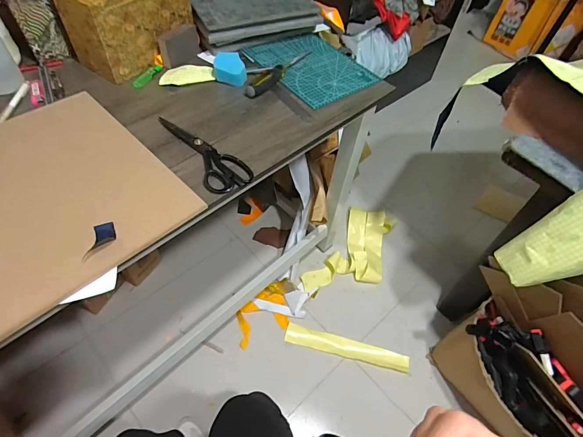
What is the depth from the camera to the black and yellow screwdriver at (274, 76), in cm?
82.6
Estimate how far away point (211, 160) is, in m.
0.646
